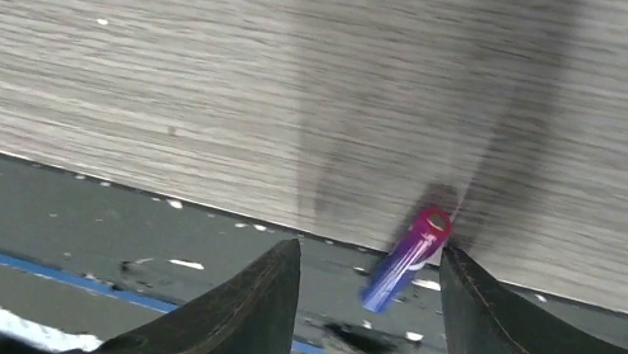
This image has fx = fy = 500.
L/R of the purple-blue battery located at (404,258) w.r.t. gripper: Right
